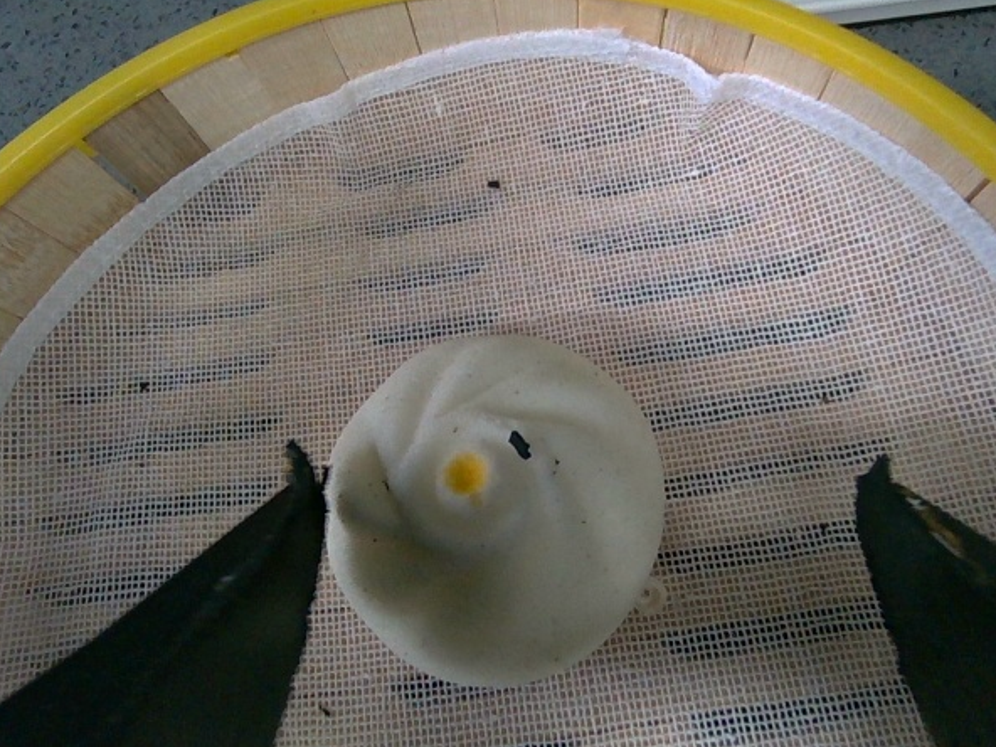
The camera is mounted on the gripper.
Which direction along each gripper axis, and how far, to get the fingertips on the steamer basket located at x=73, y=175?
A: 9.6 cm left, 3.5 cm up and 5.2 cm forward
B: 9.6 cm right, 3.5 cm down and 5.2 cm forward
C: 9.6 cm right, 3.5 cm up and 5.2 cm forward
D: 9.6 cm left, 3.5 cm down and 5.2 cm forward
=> A
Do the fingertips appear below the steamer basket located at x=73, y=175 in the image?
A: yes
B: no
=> A
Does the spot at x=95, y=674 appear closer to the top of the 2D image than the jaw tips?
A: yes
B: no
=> B
